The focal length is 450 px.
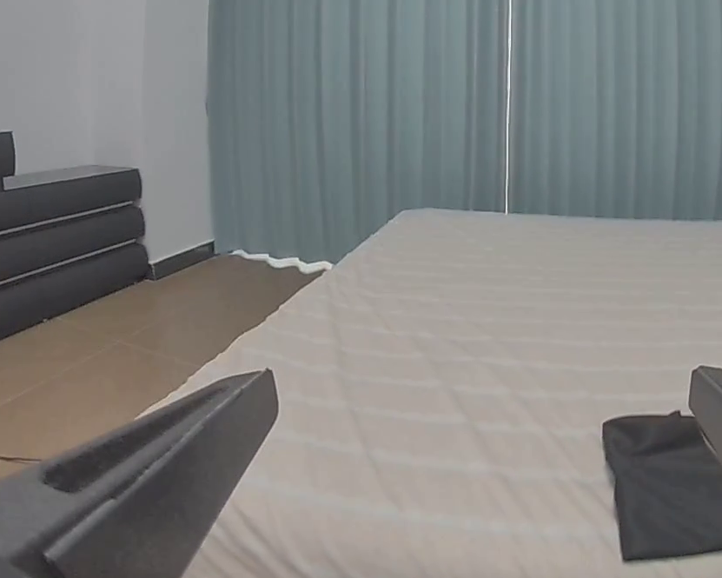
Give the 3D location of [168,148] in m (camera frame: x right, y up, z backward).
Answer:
(-1.007, 0.663, -2.235)

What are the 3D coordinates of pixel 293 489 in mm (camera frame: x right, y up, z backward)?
(-77, -215, -496)

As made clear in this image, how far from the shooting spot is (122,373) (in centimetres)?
154.1

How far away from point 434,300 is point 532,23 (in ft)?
4.772

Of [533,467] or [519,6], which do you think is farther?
[519,6]

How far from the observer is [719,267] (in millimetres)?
956

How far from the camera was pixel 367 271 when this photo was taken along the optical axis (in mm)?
1125

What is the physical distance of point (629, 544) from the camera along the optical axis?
14.48 inches

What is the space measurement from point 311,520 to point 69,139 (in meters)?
2.351

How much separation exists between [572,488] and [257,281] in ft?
6.816

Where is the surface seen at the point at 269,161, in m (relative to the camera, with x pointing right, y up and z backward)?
(-0.498, 0.649, -2.359)

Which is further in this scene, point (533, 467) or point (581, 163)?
point (581, 163)

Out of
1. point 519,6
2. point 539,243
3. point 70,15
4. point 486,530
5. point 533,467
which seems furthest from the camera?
point 70,15

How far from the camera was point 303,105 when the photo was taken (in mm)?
2171

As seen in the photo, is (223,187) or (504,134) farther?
(223,187)

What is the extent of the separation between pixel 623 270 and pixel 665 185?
1007 mm

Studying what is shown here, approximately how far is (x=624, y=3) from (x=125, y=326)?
2501 mm

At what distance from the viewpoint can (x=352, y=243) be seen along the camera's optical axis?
235.8 centimetres

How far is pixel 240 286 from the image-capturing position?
7.550 feet

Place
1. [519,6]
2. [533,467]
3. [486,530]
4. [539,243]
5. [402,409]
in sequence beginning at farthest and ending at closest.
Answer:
1. [519,6]
2. [539,243]
3. [402,409]
4. [533,467]
5. [486,530]

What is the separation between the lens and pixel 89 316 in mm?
1923

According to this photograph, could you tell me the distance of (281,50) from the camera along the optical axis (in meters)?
2.114

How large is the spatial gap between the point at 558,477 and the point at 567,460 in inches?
1.26
